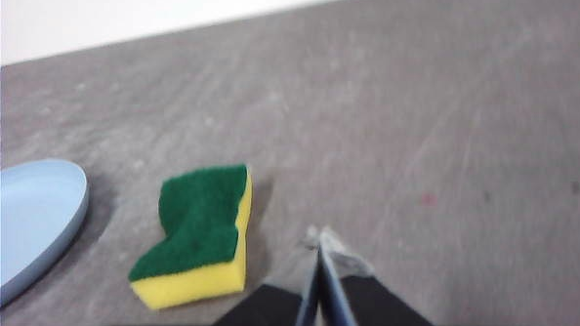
(1) Lateral shift needed to align the end effector with the plate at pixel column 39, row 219?
[A] 9.7 inches to the right
[B] 9.7 inches to the left
Solution: [B]
(2) Distance the end effector must still advance to come level with the sponge?
[A] 5.1 inches
[B] 2.5 inches
Solution: [A]
(3) left or right for the sponge
[A] left
[B] right
Solution: [A]
(4) How far should I advance the hand so its fingertips are level with the plate?
[A] 9.0 inches
[B] 24.9 inches
[C] 15.0 inches
Solution: [A]
